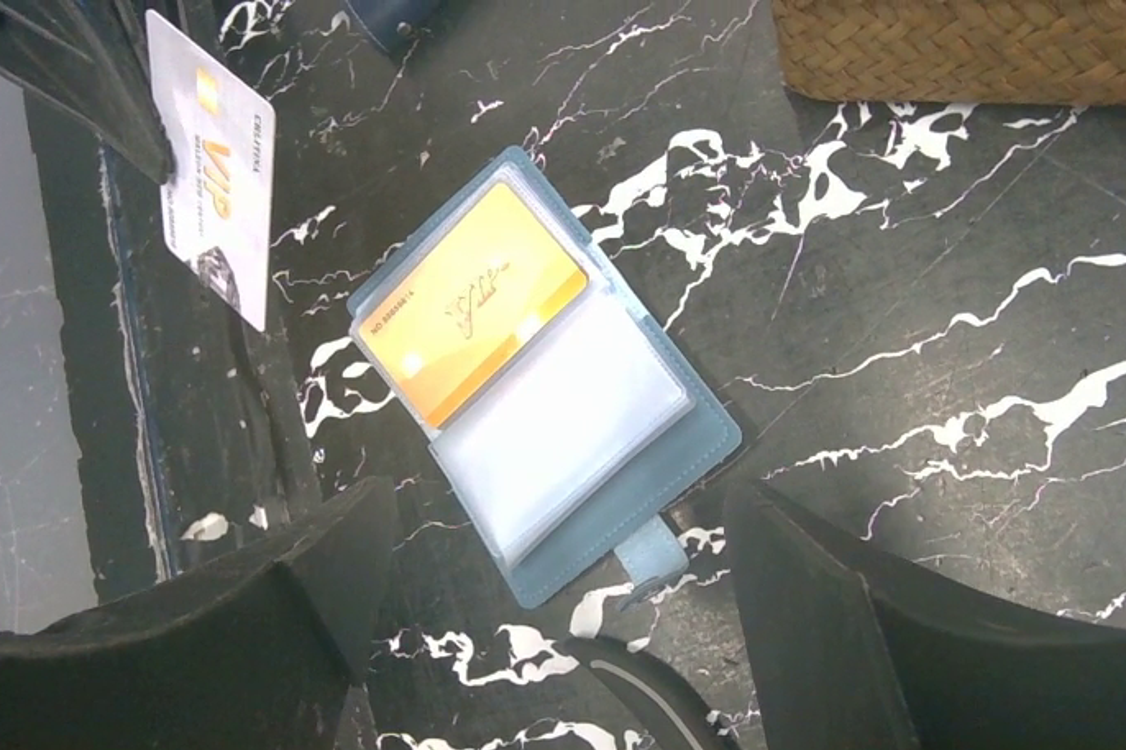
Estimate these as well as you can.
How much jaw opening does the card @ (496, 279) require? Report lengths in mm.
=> 54 mm
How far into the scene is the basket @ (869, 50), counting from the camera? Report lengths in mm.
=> 211 mm
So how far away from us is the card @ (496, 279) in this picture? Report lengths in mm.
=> 272 mm
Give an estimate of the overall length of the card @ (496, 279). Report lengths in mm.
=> 86 mm
